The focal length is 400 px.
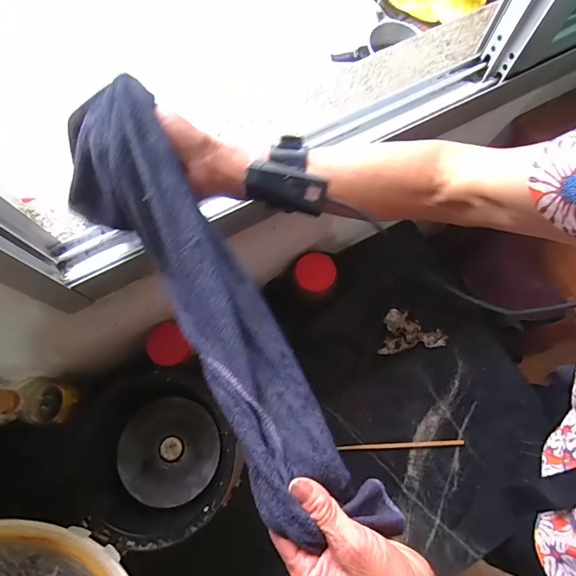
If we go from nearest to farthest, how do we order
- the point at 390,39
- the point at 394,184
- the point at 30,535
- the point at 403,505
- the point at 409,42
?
the point at 394,184
the point at 30,535
the point at 409,42
the point at 403,505
the point at 390,39

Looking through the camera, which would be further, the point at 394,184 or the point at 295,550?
the point at 394,184

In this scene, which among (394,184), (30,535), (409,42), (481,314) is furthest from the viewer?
(481,314)

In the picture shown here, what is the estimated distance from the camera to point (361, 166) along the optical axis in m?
0.350

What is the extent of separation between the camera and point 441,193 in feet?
1.100

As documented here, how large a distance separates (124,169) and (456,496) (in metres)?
0.749

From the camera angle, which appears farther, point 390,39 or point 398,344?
point 390,39

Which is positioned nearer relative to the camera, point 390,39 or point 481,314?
point 481,314

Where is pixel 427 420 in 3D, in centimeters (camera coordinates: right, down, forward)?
(26.5, 25.2, 75.3)

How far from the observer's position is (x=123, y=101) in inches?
13.72

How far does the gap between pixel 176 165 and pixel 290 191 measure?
0.353 feet

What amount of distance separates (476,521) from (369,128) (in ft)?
2.269

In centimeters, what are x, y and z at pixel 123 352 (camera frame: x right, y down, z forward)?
(-28.7, 11.3, 69.2)

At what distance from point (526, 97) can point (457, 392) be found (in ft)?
1.727

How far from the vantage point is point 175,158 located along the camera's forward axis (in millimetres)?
355

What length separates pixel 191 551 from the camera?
0.774 m

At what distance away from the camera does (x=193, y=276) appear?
1.169 feet

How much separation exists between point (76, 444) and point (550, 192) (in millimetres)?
950

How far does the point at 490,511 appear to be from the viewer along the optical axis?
710mm

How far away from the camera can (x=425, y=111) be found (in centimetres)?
57.9

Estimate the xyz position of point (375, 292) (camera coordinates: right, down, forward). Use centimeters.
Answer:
(20.0, 1.0, 90.5)

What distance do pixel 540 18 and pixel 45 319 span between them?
27.06 inches

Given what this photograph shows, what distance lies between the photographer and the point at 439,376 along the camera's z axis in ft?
2.552
